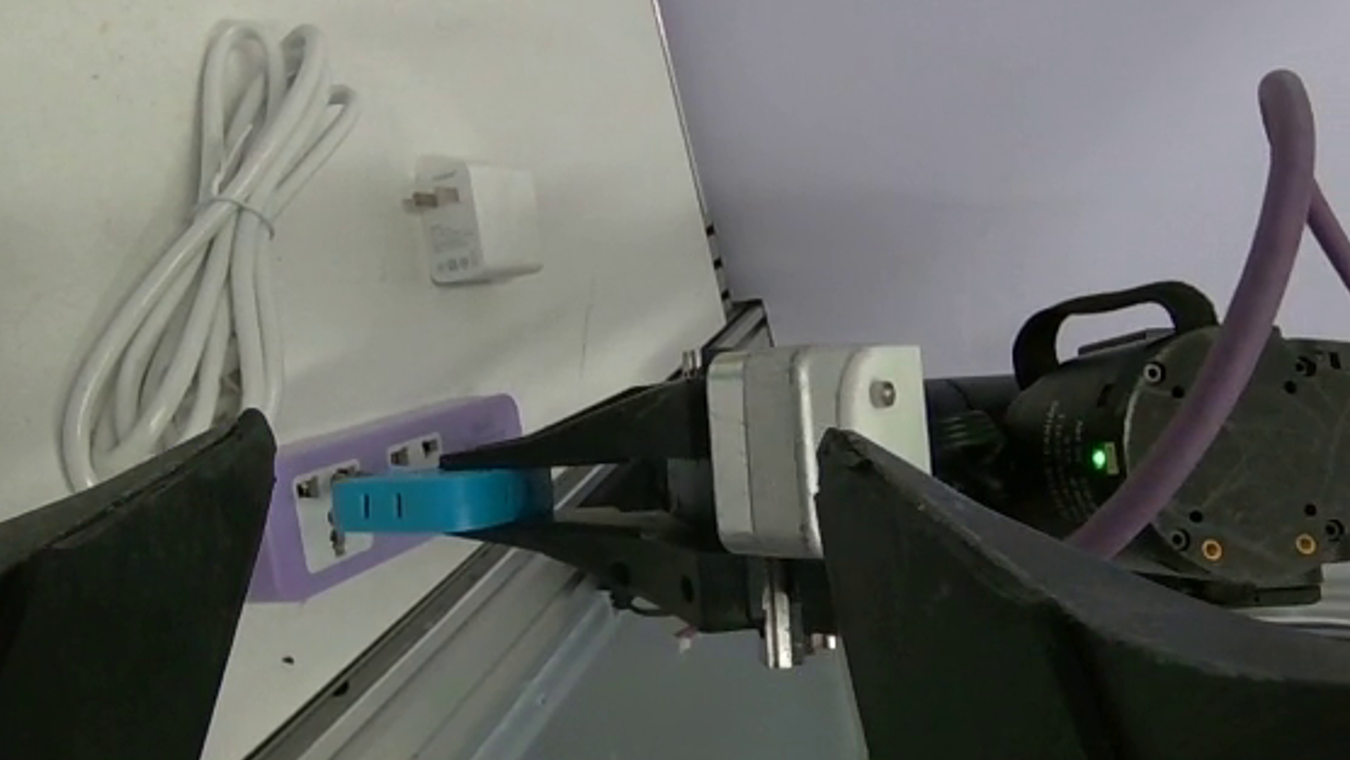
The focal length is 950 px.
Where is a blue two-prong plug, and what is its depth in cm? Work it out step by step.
Position in the image: (413, 498)
Edge pixels: (333, 501), (552, 501)
Size in the image = 552 - 333 = 219 px
Physical size ≈ 6.9 cm
Depth = focal length * physical size / size in the image = 950 * 6.9 / 219 = 29.9 cm
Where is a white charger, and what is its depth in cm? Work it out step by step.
Position in the image: (477, 207)
Edge pixels: (471, 164), (480, 283)
Size in the image = sqrt((480 - 471)^2 + (283 - 164)^2) = 119 px
Physical size ≈ 5.5 cm
Depth = focal length * physical size / size in the image = 950 * 5.5 / 119 = 43.9 cm
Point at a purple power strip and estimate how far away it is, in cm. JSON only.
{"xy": [299, 564], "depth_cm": 31.9}
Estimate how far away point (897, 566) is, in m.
0.11
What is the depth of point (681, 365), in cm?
69.8
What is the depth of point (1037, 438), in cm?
23.2
